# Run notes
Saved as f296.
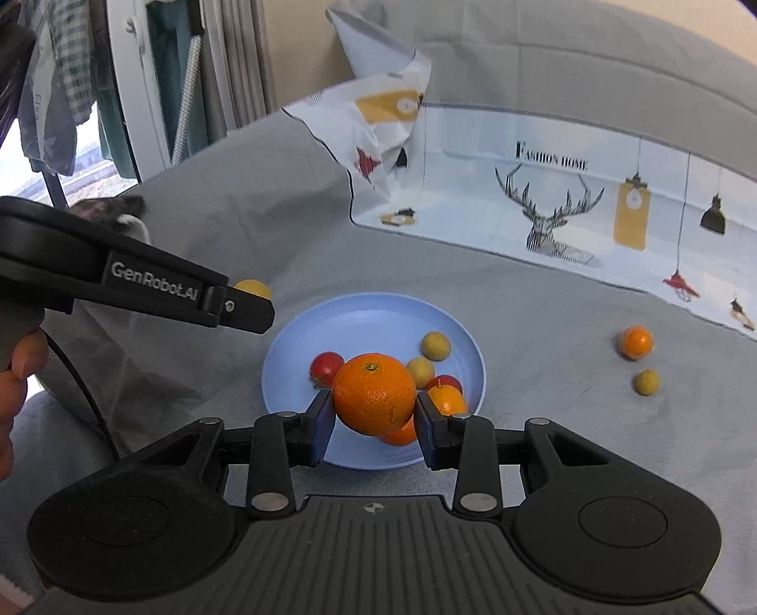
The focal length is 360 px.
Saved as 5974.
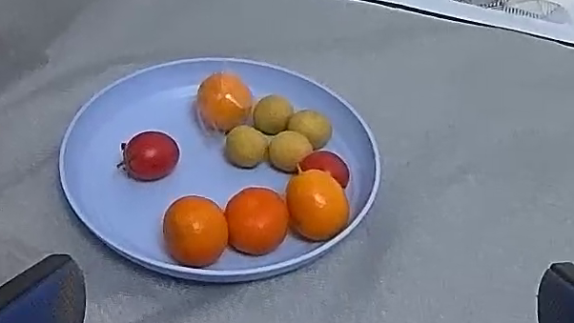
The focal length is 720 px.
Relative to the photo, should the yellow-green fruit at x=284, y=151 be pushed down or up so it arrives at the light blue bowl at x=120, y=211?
down
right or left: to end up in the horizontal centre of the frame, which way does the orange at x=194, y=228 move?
right
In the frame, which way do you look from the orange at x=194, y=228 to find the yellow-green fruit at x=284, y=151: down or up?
up
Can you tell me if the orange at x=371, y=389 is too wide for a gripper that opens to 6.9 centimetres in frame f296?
No.
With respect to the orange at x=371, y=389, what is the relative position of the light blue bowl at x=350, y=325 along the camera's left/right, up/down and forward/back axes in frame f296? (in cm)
left by 2.4, up by 1.7, forward by 23.6
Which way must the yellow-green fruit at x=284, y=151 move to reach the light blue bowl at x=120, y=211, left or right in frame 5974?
left
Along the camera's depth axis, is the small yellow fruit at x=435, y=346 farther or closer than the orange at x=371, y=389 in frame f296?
farther
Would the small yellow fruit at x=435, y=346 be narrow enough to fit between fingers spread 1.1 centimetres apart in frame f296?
No.
